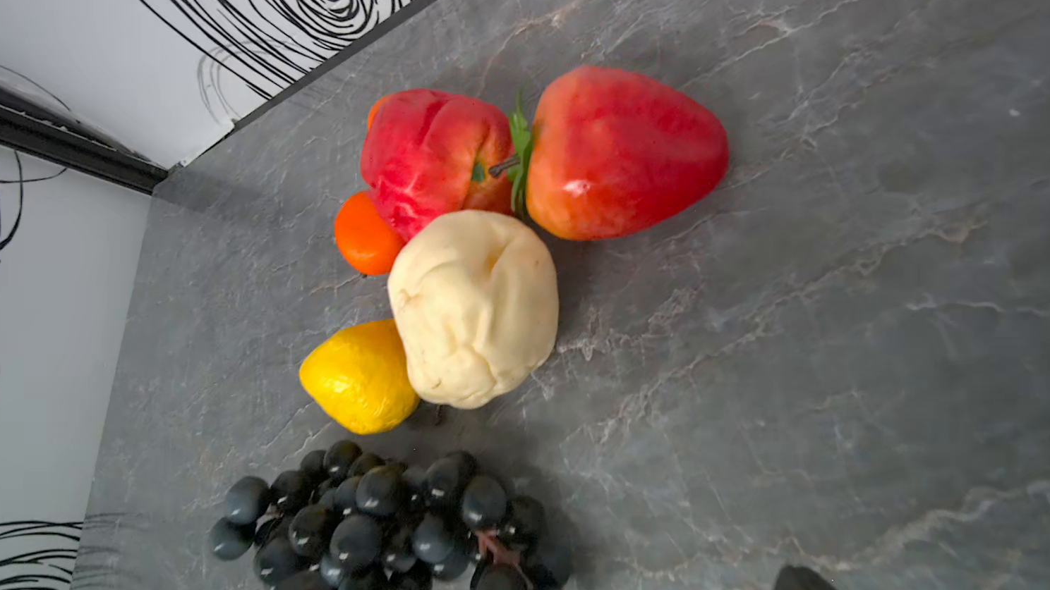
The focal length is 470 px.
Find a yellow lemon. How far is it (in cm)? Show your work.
Location: (351, 373)
Opposite edges: (342, 331), (372, 433)
Apparent size = sqrt((372 - 342)^2 + (433 - 331)^2) = 106 px
Real size: about 4.7 cm
Depth = focal length * real size / apparent size = 470 * 4.7 / 106 = 20.8 cm
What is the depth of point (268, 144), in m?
0.42
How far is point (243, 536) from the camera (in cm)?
21.9
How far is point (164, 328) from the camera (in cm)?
48.2
